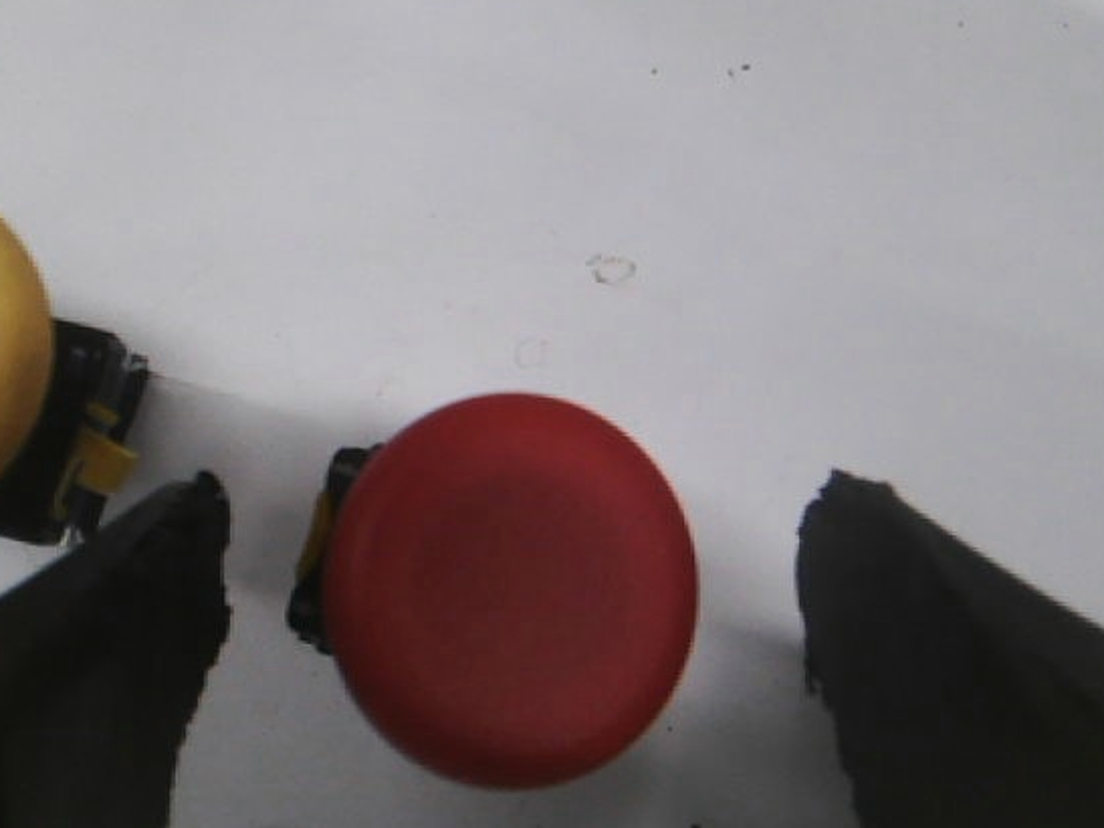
Comparing how far the red button near x=511, y=612 and the white table near x=483, y=122 are from the camera, the nearer is the red button.
The true width of the red button near x=511, y=612 is 4 cm.
The Euclidean distance from the red button near x=511, y=612 to the white table near x=483, y=122 measures 12 cm.
